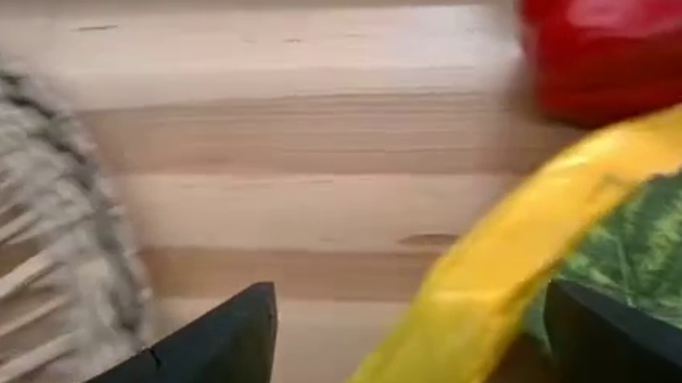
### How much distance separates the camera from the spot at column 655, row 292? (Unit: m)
0.108 m

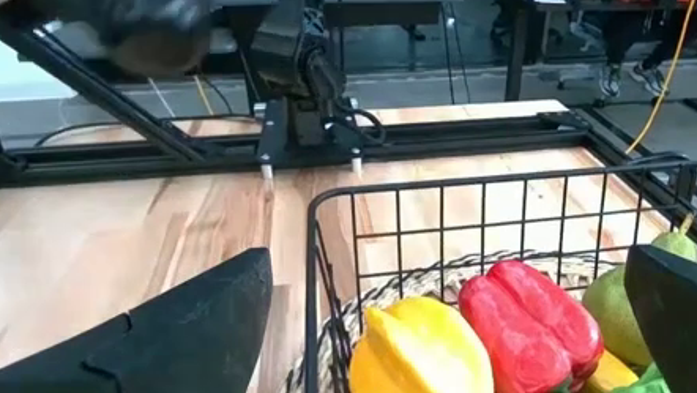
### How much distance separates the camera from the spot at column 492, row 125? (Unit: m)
0.693 m

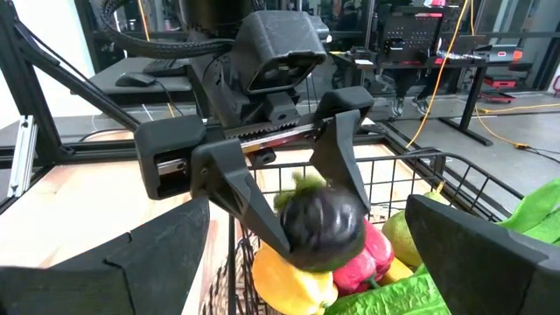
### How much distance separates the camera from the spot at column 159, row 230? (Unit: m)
0.075 m

